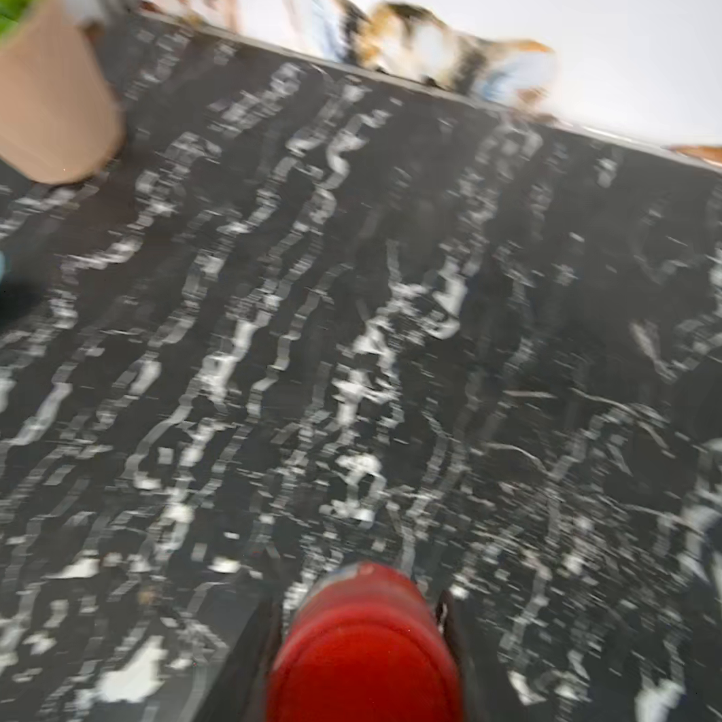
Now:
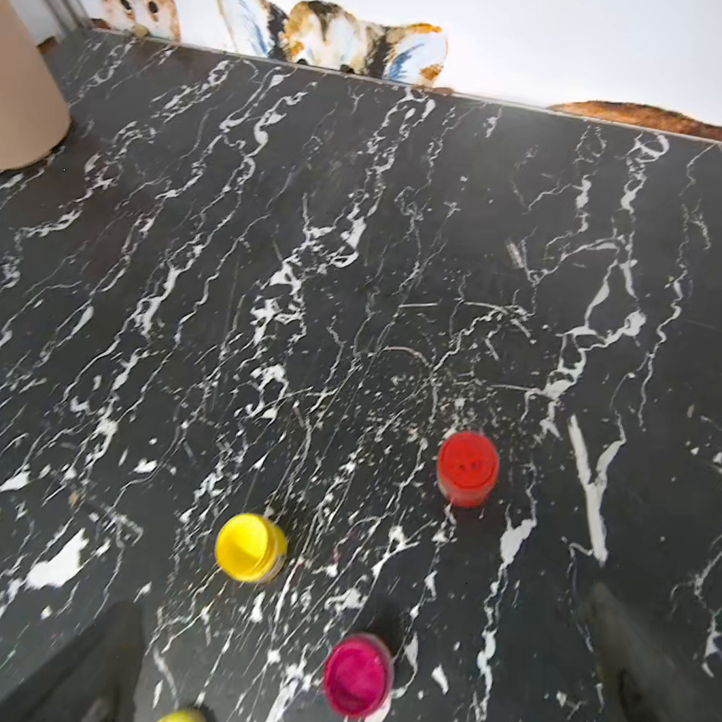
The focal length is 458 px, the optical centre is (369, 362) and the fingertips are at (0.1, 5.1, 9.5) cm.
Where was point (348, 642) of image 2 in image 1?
out of view
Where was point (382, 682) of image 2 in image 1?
out of view
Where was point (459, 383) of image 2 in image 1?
[582, 499]
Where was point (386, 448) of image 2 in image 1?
[499, 572]
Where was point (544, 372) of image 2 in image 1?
[682, 494]
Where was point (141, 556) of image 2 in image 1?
[224, 675]
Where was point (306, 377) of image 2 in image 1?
[402, 473]
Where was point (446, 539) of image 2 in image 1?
[577, 697]
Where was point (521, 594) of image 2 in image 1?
out of view
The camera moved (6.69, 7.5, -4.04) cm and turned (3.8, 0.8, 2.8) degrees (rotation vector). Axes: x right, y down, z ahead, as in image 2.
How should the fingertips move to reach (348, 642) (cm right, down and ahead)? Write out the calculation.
In image 1: out of view, so can't triangulate
Estimated depth ≈ 22.6 cm
Right of the camera ≈ -1.0 cm
Down from the camera ≈ 12.9 cm
From the fingertips = (right, down, depth) - fingertips = (-1.0, 12.9, 22.6) - (0.1, 5.1, 9.5) = (-1.1, 7.8, 13.1) cm
Between the fingers? no
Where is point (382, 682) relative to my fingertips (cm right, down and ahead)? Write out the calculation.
In image 1: out of view, so can't triangulate
Estimated depth ≈ 21.6 cm
Right of the camera ≈ 0.6 cm
Down from the camera ≈ 14.1 cm
From the fingertips = (right, down, depth) - fingertips = (0.6, 14.1, 21.6) - (0.1, 5.1, 9.5) = (0.5, 9.0, 12.1) cm
Between the fingers? no
